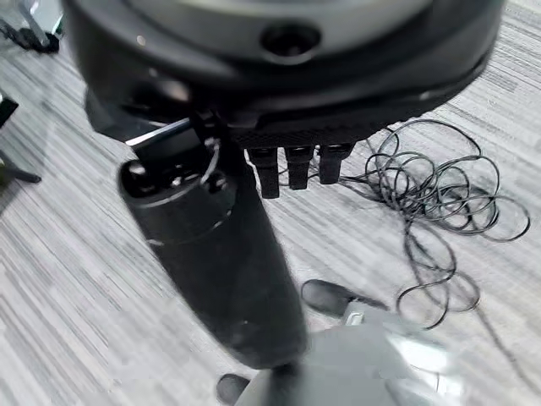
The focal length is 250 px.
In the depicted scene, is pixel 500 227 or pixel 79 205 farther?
pixel 79 205

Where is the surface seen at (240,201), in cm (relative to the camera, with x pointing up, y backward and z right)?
(0.3, -6.8, -0.8)

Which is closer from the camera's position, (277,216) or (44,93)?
(277,216)

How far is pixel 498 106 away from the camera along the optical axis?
1.960 feet

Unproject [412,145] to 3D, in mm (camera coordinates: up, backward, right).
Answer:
(157, -617, 343)

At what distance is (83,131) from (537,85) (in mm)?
1235

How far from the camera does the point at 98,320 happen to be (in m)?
0.663

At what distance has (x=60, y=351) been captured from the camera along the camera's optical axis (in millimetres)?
665

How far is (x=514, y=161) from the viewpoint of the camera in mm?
570

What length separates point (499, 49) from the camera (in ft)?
2.038

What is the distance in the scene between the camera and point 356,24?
0.040 meters

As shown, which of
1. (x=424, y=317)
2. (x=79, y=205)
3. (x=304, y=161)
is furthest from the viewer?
(x=79, y=205)

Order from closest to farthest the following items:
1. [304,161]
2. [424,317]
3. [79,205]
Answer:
[304,161] < [424,317] < [79,205]

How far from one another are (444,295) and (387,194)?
0.246 meters

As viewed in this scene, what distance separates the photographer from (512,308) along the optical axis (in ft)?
1.716

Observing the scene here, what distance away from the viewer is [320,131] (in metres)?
0.063

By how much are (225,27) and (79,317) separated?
2.823ft

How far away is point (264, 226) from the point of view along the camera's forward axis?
78 millimetres

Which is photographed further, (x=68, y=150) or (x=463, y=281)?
(x=68, y=150)

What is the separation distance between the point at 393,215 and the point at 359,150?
0.178 meters

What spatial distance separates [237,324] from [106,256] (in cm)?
75.2

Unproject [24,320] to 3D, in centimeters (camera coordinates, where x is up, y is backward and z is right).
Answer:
(-30.3, -70.5, -68.3)

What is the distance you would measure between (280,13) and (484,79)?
82.7 cm
